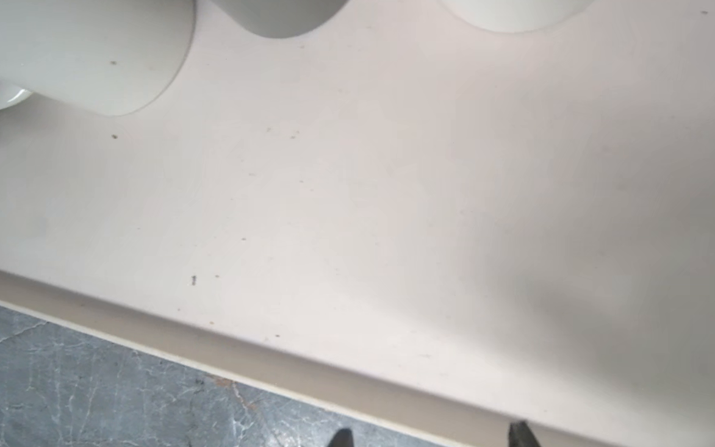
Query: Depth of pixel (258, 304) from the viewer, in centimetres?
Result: The camera is 19.1cm from pixel (258, 304).
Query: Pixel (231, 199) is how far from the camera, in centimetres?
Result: Close to 20.0cm.
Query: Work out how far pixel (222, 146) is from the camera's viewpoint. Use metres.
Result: It's 0.205m away.
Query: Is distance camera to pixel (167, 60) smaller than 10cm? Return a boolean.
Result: false
